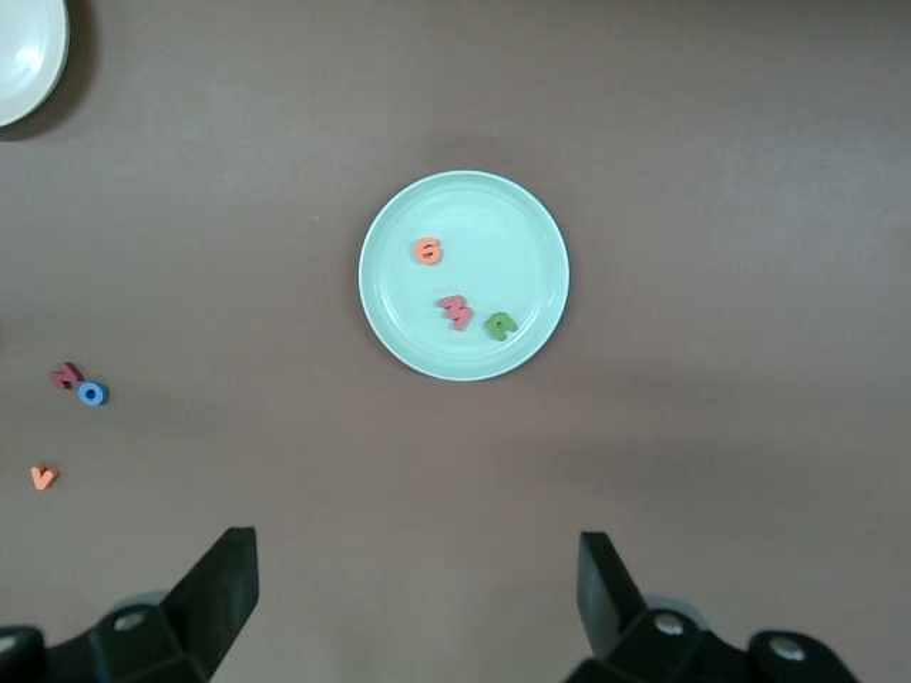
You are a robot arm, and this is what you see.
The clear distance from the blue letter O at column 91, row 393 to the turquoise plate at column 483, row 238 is 11.3 in.
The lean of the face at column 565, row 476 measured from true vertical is 90°.
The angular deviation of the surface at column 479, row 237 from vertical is 87°.
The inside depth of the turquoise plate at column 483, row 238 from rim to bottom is 0.7 in.
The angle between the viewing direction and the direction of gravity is 11°.
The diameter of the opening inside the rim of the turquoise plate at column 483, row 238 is 7.4 in.
